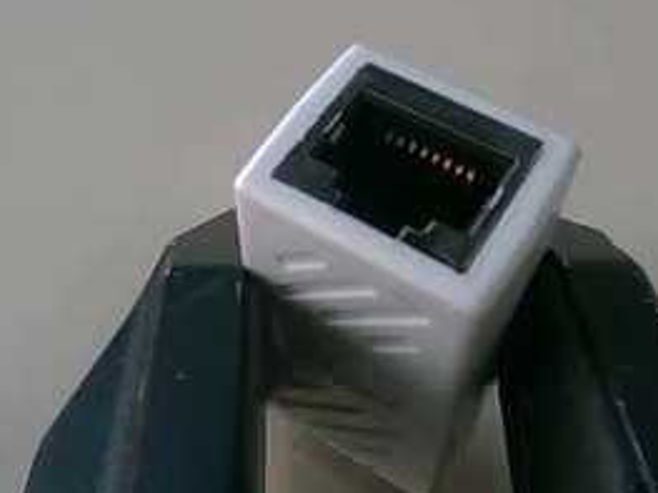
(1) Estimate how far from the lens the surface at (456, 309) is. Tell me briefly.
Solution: The surface at (456, 309) is at a depth of 7.2 cm.
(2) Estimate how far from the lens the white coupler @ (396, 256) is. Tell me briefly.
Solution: The white coupler @ (396, 256) is at a depth of 7.4 cm.
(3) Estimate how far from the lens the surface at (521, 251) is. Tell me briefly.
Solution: The surface at (521, 251) is at a depth of 7.4 cm.
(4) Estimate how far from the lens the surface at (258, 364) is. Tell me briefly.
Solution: The surface at (258, 364) is at a depth of 7.3 cm.
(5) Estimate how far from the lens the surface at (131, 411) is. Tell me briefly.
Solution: The surface at (131, 411) is at a depth of 6.6 cm.
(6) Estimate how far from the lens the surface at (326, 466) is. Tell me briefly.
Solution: The surface at (326, 466) is at a depth of 9.7 cm.
